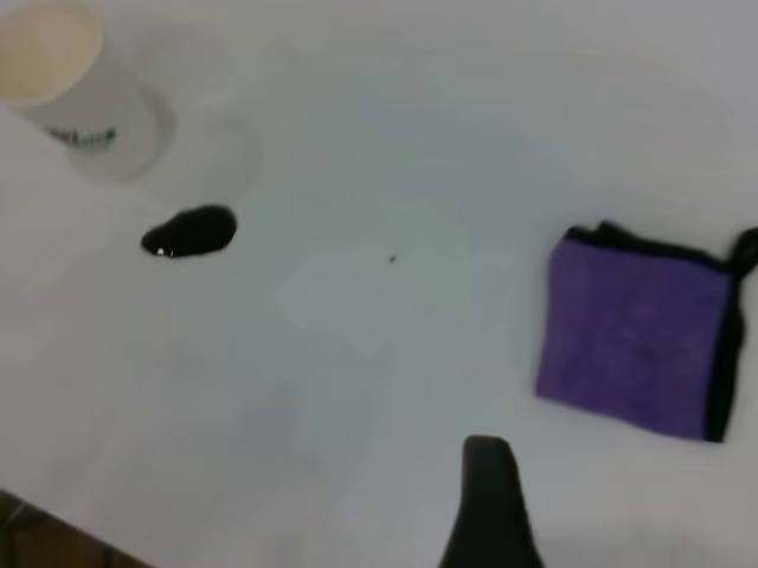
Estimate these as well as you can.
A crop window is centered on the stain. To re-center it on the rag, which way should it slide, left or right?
Right.

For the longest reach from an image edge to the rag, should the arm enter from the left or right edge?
Left.

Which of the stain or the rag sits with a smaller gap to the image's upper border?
The stain.

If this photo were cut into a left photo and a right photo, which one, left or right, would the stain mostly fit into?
Left.

